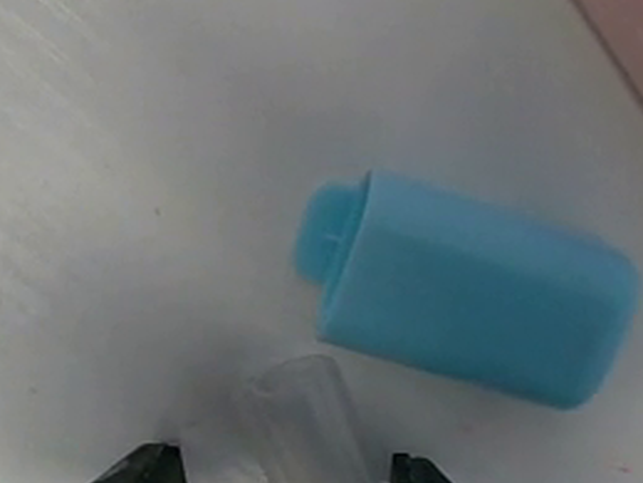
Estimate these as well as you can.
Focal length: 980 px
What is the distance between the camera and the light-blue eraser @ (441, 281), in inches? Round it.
About 5in
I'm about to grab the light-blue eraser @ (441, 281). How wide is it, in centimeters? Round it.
About 2cm
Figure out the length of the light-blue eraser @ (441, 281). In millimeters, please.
About 46mm
